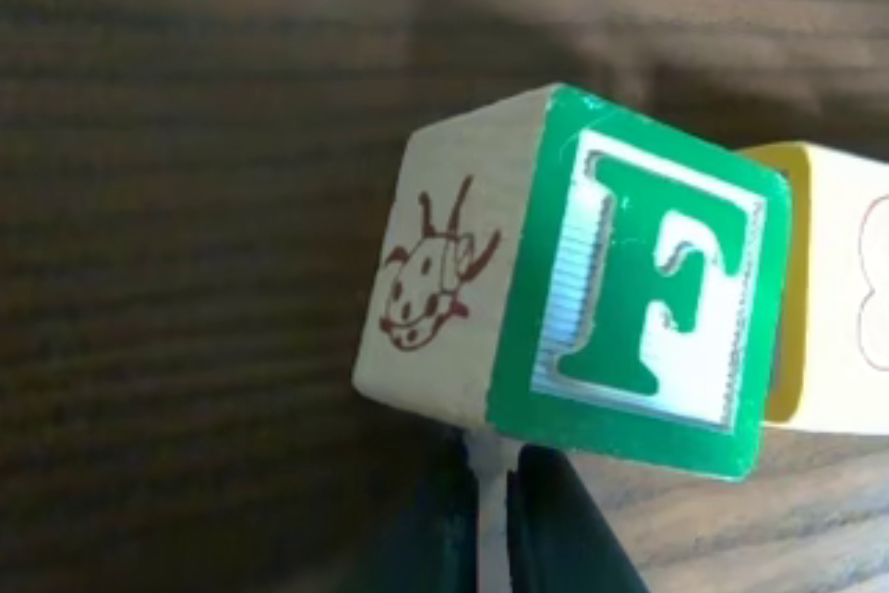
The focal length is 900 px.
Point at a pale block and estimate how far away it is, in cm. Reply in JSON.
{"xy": [884, 358], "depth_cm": 9.5}
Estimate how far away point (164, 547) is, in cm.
8.8
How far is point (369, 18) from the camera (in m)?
0.105
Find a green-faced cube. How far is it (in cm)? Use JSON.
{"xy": [571, 322], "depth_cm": 7.6}
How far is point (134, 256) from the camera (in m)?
0.089
